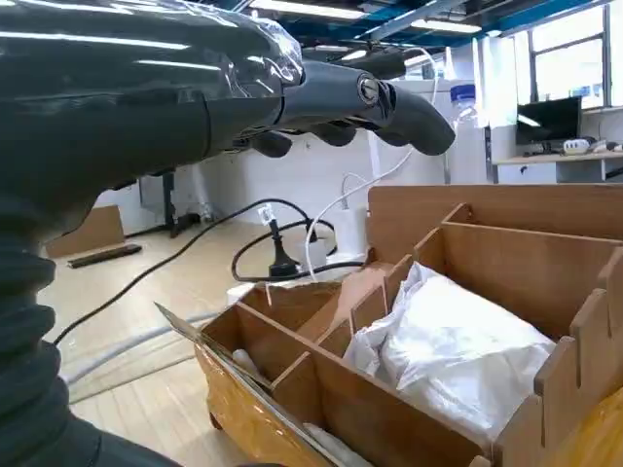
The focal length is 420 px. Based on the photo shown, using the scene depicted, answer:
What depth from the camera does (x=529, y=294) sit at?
18.9 centimetres

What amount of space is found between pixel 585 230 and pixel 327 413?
0.15 m

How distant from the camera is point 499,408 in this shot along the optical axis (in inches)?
5.11

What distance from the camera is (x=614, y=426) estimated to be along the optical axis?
0.15 m

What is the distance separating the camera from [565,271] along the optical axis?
0.567ft

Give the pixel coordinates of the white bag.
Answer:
(461, 350)

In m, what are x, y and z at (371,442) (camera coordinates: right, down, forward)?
(0.024, 0.084, 0.166)

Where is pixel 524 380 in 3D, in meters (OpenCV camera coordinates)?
(0.072, 0.050, 0.135)

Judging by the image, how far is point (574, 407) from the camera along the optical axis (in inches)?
5.15

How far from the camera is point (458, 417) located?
13.1cm

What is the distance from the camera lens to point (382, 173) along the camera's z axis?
51.9cm

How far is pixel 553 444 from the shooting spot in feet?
0.41
